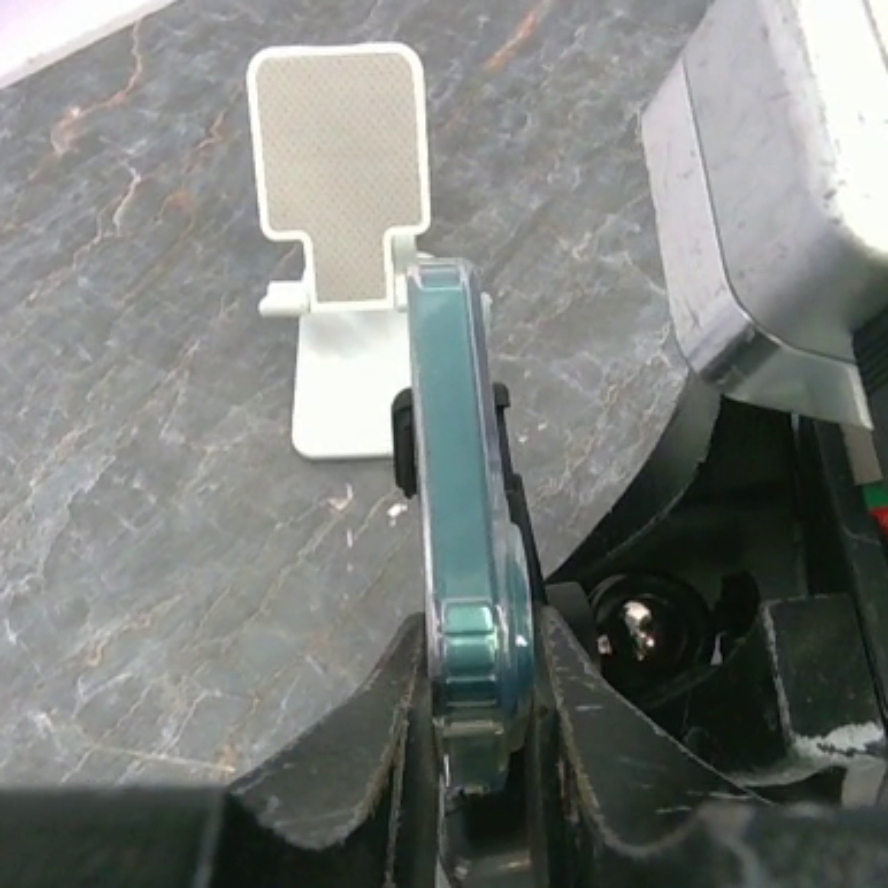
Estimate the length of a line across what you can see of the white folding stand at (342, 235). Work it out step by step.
Real size: about 15.9 cm
Endpoints: (334, 47), (353, 456)
Apparent size = sqrt((353 - 334)^2 + (456 - 47)^2) = 409 px
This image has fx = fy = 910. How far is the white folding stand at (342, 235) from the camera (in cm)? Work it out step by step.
Depth = focal length * real size / apparent size = 910 * 15.9 / 409 = 35.4 cm
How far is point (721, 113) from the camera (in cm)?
8.5
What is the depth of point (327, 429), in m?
0.395
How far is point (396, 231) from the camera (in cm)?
34.7
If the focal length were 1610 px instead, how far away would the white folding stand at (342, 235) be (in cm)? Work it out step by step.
Depth = focal length * real size / apparent size = 1610 * 15.9 / 409 = 62.6 cm
